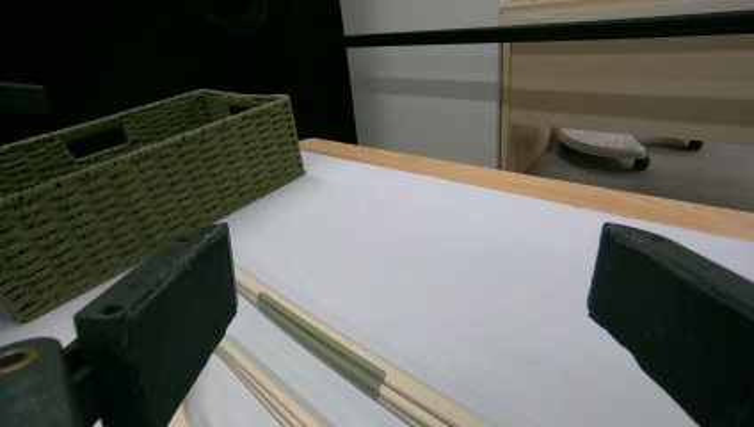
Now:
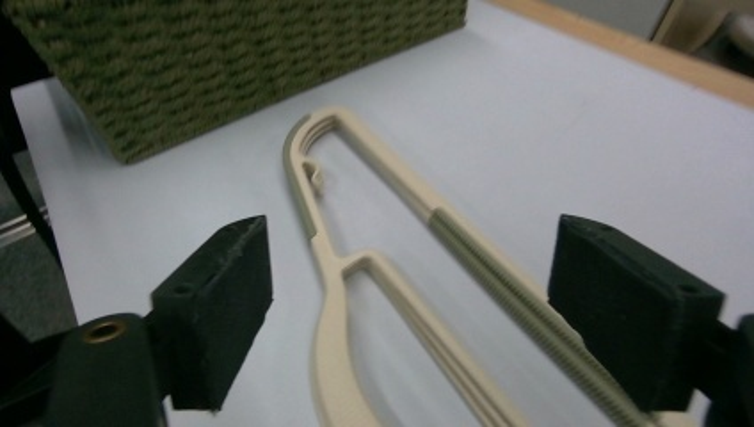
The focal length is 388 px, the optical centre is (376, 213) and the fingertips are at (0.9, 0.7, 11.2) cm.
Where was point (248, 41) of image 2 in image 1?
[125, 213]
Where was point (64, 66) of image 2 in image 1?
out of view
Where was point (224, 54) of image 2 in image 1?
[107, 224]
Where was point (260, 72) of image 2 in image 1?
[139, 232]
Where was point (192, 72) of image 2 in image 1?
[81, 241]
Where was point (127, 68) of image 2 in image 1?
[25, 247]
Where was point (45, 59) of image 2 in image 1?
out of view
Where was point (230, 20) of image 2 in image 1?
[109, 201]
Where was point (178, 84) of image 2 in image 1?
[69, 252]
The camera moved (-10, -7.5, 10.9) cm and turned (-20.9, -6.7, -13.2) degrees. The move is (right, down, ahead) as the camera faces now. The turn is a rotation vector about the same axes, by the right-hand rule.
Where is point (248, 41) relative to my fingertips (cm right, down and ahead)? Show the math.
In image 1: (125, 213)
Lens distortion: small
With the camera's turn undone = (125, 213) rotated by (20.9, 6.7, 13.2) degrees = (188, 15)
Shift in x = 188 - 248 = -60 px
Pixels from centre = 188 - 376 = -188 px
Depth = (focal length * move right - pixels from centre * move ahead) / shift = (388 * (-10) - (-188) * 10.9) / (-60) = (-3880 - (-2049.2)) / (-60) = -1830.8 / (-60) = 30.5 cm
Right of the camera ≈ -10.2 cm
Down from the camera ≈ -13.6 cm
From the fingertips = (right, down, depth) - fingertips = (-10.2, -13.6, 30.5) - (0.9, 0.7, 11.2) = (-11.1, -14.3, 19.3) cm
Is that point where the fingertips would close? no
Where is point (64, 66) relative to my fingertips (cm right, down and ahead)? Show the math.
In image 1: out of view, so can't triangulate
Depth ≈ 24.3 cm
Right of the camera ≈ -19.7 cm
Down from the camera ≈ -9.3 cm
From the fingertips = (right, down, depth) - fingertips = (-19.7, -9.3, 24.3) - (0.9, 0.7, 11.2) = (-20.6, -10.0, 13.1) cm
Is that point where the fingertips would close? no
